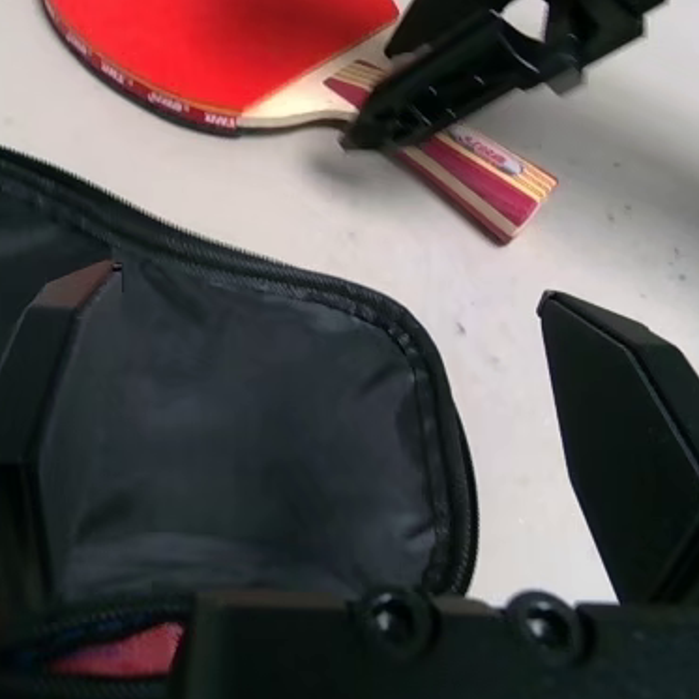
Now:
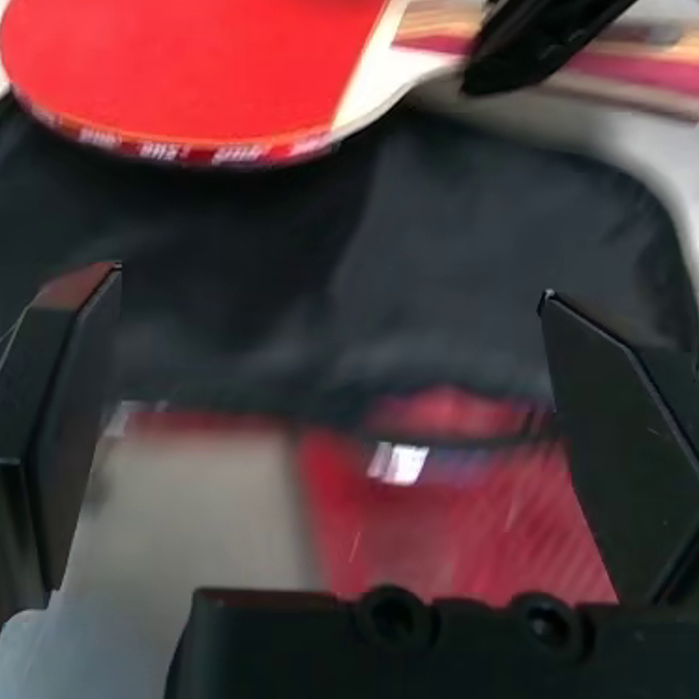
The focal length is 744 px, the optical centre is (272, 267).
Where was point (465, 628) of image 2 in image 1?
on the gripper
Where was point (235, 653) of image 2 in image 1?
on the gripper
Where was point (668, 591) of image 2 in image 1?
on the gripper
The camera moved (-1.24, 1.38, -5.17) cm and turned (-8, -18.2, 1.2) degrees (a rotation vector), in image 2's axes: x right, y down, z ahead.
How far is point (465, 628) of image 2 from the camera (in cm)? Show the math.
Same point in image 1: it moves with the camera, so can't triangulate
Depth ≈ 6.0 cm
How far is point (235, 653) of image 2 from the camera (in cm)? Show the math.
Same point in image 1: it moves with the camera, so can't triangulate
Depth ≈ 5.8 cm
